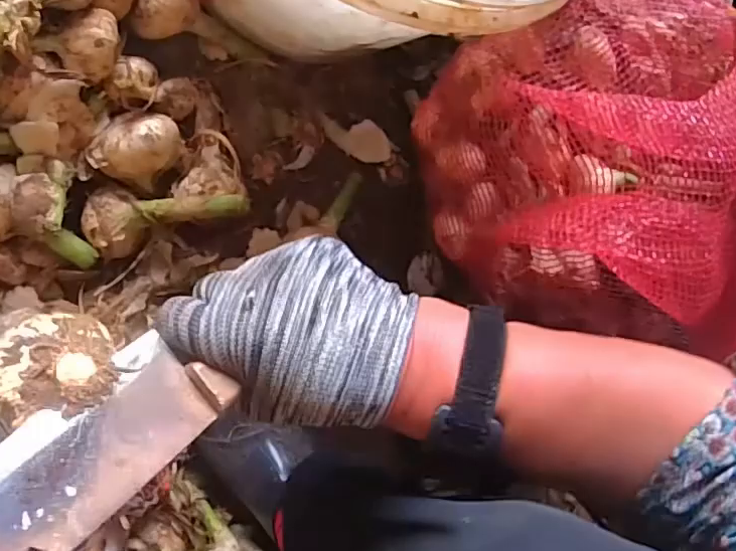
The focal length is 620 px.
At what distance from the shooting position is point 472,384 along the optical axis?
0.294m

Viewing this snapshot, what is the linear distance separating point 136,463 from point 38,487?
45 mm

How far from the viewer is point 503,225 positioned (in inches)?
16.00

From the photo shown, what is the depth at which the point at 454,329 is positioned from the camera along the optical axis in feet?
1.020

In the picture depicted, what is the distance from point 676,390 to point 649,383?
0.017 meters

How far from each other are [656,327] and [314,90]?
0.328m

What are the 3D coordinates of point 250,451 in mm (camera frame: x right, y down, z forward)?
(-91, 140, 473)

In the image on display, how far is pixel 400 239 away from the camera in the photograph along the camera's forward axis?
563mm

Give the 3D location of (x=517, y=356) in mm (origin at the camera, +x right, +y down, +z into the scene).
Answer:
(75, 37, 300)

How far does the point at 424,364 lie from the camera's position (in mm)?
297

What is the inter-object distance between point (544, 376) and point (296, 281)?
5.08 inches

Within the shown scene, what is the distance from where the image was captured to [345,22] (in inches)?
14.54

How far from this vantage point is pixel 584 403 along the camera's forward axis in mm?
289

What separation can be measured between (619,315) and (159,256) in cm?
35.1

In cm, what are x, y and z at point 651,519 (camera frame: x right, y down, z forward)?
(15.2, 11.0, 27.3)

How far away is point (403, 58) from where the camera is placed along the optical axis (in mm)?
545

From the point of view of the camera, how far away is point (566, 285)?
0.397 metres
